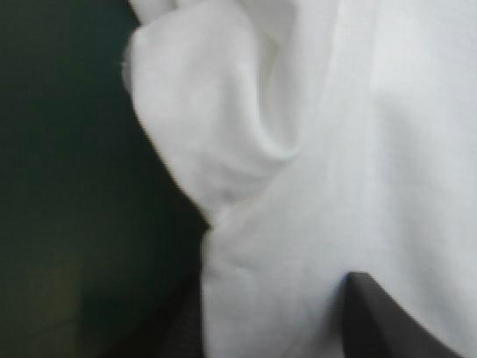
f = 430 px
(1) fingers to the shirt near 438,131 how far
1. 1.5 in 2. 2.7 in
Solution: 2
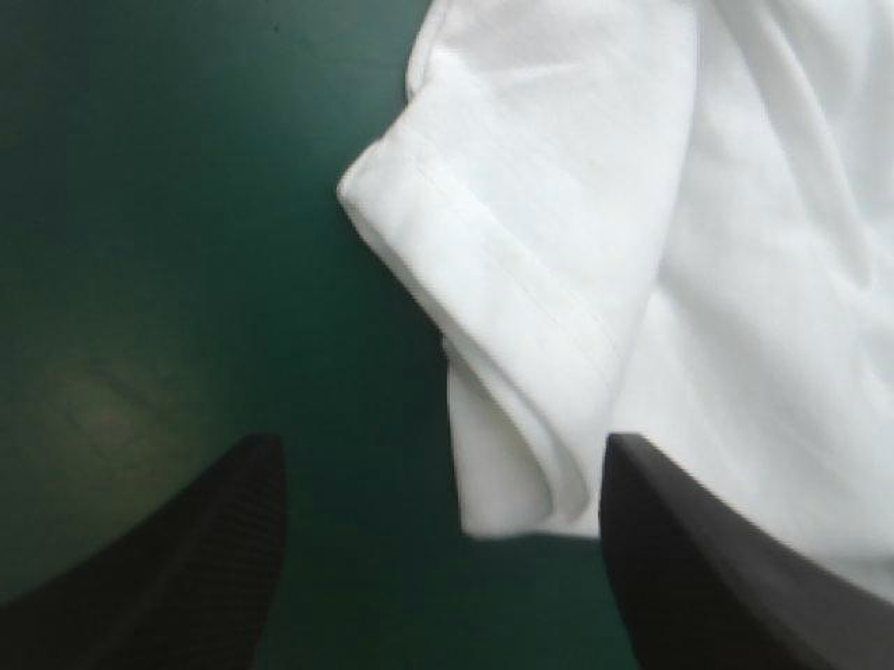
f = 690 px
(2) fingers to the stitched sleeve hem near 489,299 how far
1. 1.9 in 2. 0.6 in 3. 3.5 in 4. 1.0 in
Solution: 1
